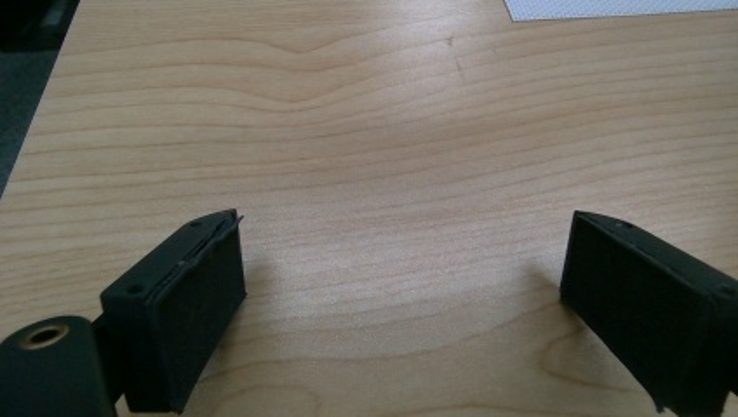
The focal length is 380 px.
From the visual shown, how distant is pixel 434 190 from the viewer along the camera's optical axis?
4.46 inches

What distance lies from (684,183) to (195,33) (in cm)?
17.8

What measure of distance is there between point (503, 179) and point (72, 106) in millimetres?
147

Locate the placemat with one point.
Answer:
(611, 9)

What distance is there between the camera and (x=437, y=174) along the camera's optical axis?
0.380 feet

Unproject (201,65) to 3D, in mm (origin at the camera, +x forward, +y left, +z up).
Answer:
(139, 62, 53)

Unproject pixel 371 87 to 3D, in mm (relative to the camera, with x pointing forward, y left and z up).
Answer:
(133, -2, 42)

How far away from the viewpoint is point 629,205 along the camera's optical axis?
4.34 inches

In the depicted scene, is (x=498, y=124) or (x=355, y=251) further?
(x=498, y=124)

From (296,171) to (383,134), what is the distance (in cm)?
3.1

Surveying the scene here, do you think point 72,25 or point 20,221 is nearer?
point 20,221

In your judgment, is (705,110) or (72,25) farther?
(72,25)

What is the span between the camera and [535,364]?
3.55 inches

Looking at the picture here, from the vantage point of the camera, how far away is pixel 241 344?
93 millimetres

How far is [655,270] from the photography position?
0.06 meters

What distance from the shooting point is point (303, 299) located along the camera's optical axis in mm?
98

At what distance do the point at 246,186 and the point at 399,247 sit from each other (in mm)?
50

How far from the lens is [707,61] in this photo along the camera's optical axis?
0.14 metres
